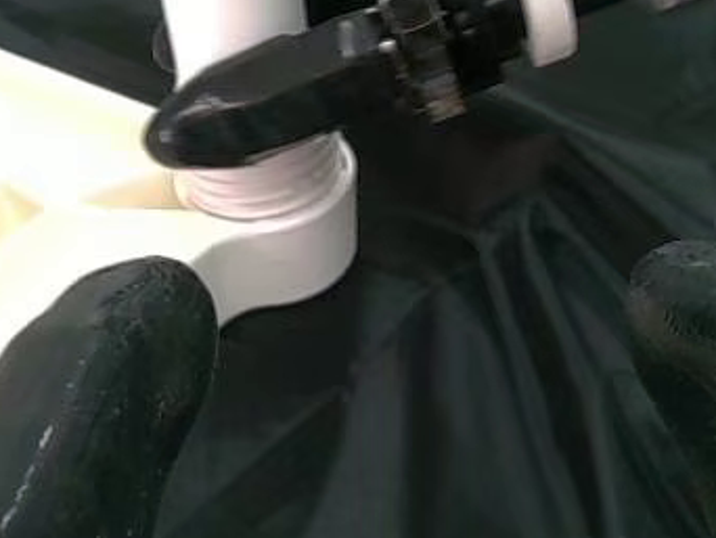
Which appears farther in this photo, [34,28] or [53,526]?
[34,28]

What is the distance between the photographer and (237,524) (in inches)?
8.32

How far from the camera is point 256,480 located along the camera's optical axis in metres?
0.219

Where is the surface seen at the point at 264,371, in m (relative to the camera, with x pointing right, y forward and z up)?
(-0.027, 0.246, -0.029)

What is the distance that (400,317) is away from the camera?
0.256 m

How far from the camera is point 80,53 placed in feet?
1.169

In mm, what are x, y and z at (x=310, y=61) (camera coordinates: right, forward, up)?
(-10, 184, 46)

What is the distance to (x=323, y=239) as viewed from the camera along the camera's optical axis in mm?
233

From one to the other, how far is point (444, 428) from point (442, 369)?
0.77 inches

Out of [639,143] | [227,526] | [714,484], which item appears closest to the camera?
[714,484]

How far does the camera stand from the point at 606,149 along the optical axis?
0.307 metres

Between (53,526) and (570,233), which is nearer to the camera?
(53,526)

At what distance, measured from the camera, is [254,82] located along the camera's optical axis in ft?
0.610

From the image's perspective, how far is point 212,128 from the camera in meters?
0.189

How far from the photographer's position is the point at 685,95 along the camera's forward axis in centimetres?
33.3

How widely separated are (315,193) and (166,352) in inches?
5.59

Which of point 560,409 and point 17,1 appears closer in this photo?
point 560,409

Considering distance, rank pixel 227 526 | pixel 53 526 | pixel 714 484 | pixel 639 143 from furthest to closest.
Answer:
pixel 639 143 → pixel 227 526 → pixel 714 484 → pixel 53 526

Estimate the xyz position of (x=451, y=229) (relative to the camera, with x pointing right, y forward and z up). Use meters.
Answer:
(0.031, 0.284, 0.014)

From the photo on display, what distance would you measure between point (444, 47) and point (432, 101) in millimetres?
13

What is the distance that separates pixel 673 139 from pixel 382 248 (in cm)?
12.3

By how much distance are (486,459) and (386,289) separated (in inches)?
2.63

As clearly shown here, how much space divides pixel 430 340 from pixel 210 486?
7.5cm
